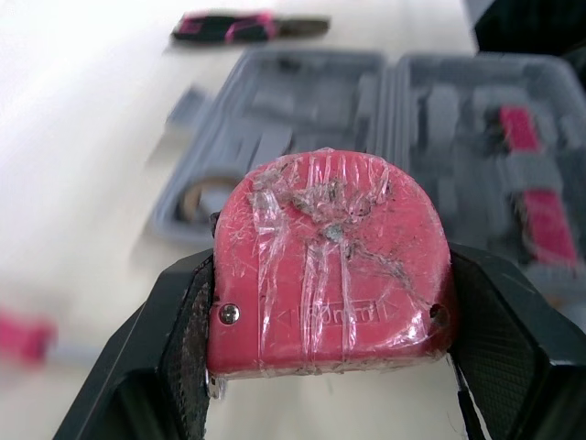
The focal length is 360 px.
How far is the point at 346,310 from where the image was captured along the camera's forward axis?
0.077 m

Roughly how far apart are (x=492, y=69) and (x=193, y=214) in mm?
234

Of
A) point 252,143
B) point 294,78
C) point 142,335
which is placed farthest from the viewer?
point 294,78

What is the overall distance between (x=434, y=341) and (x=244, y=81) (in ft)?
0.812

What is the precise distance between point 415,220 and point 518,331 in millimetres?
36

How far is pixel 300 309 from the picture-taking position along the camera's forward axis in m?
0.077

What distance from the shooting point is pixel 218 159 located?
0.718 feet

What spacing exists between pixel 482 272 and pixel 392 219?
0.024 m

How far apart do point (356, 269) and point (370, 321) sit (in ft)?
0.039

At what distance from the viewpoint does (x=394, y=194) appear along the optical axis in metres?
0.094

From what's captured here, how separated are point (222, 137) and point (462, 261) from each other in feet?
0.595

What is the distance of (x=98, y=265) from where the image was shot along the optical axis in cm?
18.3

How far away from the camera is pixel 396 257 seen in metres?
0.084

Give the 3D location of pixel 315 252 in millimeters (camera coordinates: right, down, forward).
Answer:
(5, 8, 85)

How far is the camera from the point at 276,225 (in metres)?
0.089

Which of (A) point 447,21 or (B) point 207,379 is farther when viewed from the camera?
(A) point 447,21

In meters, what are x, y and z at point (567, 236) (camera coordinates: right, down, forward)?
(0.128, 0.008, 0.167)

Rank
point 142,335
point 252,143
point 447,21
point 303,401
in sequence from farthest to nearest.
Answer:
point 447,21, point 252,143, point 303,401, point 142,335

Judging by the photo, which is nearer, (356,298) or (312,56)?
(356,298)

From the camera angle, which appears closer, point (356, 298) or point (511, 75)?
point (356, 298)

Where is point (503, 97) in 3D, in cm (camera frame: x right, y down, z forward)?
(14.6, -8.6, 25.0)

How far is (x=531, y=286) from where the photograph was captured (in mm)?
69

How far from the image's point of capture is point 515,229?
181 millimetres
